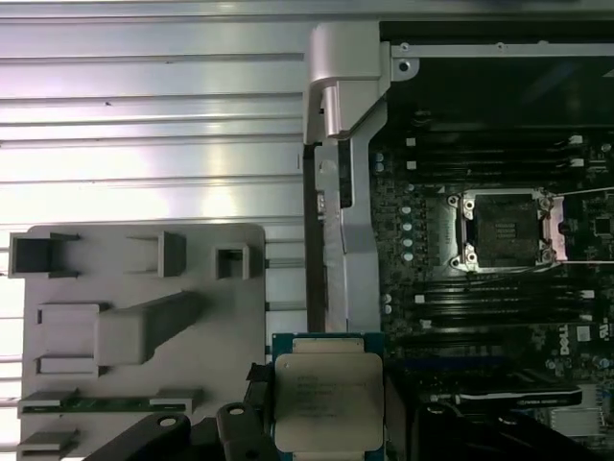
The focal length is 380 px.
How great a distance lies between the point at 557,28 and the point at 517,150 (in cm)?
16.4

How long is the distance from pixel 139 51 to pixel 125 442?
0.371 meters

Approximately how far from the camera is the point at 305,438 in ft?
0.471

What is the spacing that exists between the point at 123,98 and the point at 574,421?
0.506 meters

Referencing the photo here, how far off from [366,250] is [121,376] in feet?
0.908

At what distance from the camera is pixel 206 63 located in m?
0.362

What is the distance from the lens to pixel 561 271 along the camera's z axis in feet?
1.122

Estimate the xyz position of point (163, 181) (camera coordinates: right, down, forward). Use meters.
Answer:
(-0.135, -0.050, 0.356)

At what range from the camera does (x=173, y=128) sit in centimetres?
35.8

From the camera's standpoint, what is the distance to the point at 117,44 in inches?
14.19

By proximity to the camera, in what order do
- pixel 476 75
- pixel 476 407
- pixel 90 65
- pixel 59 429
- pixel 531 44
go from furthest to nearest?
1. pixel 90 65
2. pixel 59 429
3. pixel 476 407
4. pixel 476 75
5. pixel 531 44

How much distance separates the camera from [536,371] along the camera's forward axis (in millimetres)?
307

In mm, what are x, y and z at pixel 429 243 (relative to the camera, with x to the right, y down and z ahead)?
(110, 7, 339)

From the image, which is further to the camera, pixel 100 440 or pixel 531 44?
pixel 100 440

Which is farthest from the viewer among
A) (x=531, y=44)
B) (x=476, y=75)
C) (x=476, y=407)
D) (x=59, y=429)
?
(x=59, y=429)

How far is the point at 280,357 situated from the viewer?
0.145 meters

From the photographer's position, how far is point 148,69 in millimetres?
360

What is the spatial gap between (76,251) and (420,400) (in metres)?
0.339

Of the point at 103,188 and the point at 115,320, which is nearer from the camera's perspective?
the point at 115,320

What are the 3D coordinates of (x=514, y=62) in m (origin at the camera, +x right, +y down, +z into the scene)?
(0.115, -0.095, 0.207)

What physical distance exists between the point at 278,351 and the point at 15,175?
0.349m

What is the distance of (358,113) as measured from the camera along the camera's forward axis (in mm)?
194
